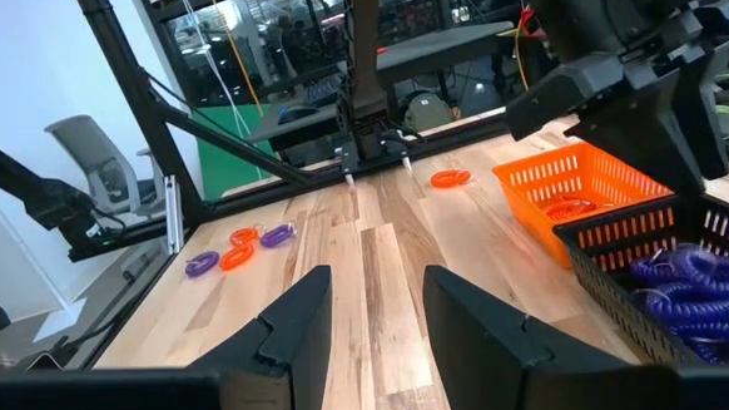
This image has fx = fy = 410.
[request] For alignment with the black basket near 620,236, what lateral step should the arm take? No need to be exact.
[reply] Right by 21 centimeters
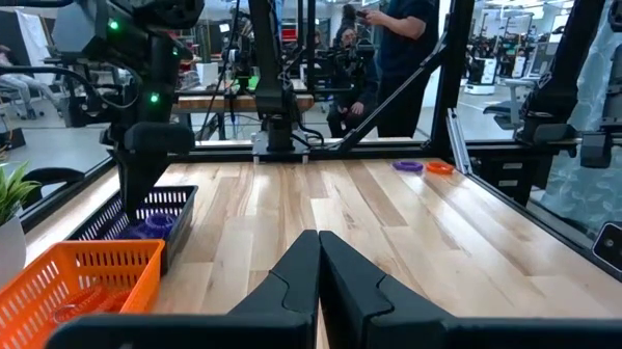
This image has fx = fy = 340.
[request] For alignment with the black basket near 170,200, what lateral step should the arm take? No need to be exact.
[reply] Left by 19 centimeters
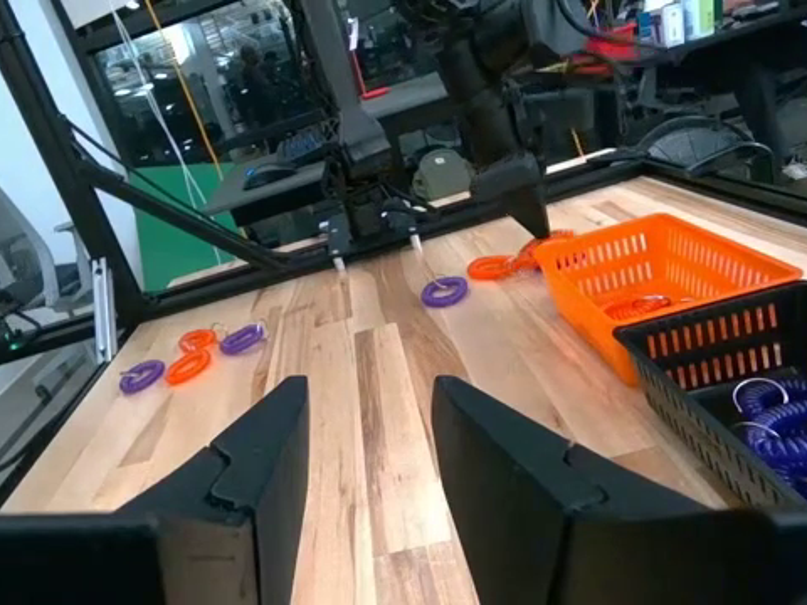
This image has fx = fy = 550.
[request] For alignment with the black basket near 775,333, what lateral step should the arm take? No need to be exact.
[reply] Right by 25 centimeters
